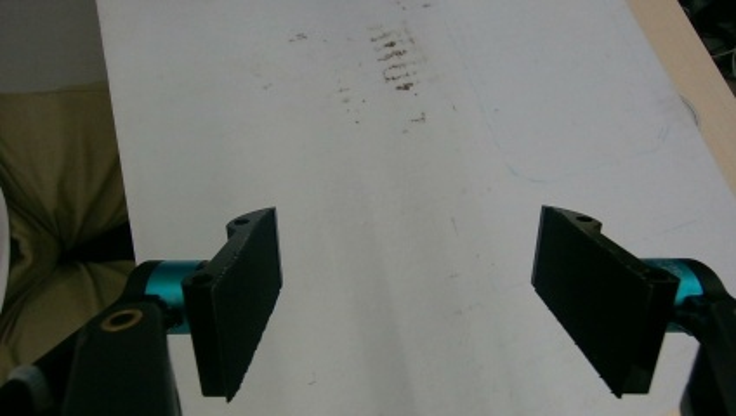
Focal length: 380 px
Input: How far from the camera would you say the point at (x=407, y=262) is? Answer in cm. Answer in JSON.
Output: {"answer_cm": 29.0}
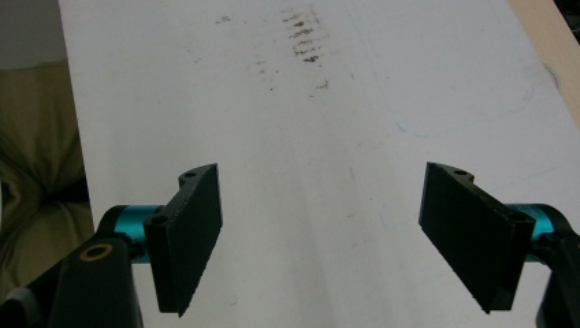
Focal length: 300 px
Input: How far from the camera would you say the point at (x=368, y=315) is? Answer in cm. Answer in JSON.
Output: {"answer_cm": 25.8}
